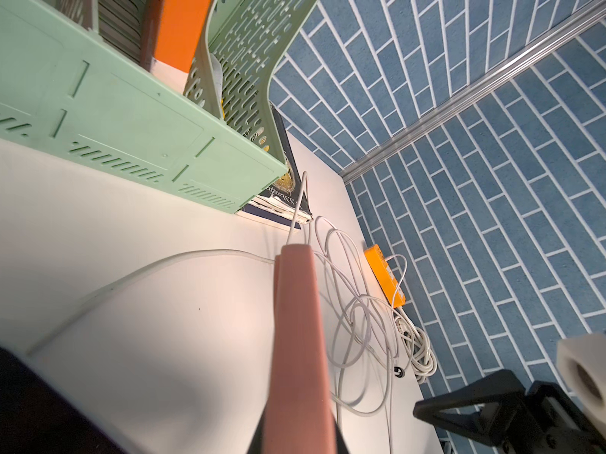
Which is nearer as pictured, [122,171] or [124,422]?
[124,422]

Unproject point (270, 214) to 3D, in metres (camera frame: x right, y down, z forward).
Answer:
(-0.044, -0.014, 0.339)

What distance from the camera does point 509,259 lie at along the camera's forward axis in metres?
0.56

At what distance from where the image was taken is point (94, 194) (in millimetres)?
179

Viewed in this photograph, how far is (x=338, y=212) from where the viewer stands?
612 millimetres

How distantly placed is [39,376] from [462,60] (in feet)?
2.50

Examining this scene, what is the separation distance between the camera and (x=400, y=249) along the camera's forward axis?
0.69 meters

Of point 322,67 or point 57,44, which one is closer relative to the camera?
point 57,44

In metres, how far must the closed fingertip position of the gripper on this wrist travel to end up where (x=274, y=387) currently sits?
0.05

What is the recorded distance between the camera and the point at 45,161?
16.3 centimetres

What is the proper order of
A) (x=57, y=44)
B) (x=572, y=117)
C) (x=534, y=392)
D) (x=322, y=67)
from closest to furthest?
(x=57, y=44), (x=534, y=392), (x=322, y=67), (x=572, y=117)

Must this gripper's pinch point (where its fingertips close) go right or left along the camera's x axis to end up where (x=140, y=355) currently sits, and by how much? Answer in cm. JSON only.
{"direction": "left", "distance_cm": 10.3}

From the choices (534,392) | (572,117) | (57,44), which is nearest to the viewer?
(57,44)

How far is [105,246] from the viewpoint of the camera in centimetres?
17.0

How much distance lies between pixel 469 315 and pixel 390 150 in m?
0.44

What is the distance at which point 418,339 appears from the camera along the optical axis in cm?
61.3

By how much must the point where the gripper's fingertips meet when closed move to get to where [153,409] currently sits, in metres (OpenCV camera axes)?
(-0.091, 0.051, 0.058)

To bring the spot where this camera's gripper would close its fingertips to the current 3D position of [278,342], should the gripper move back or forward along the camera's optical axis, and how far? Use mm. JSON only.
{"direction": "back", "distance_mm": 34}

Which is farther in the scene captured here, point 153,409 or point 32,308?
point 153,409

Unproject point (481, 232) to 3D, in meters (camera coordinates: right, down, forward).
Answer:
(0.412, 0.014, 0.599)

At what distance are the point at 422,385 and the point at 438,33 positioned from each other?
71.3 centimetres

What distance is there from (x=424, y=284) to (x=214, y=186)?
593 millimetres

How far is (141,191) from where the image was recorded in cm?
21.1

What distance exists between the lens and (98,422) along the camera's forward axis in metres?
0.13

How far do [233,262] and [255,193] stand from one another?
72 mm

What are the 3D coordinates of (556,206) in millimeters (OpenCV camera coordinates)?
(517, -38, 536)

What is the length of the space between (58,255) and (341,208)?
0.55 metres
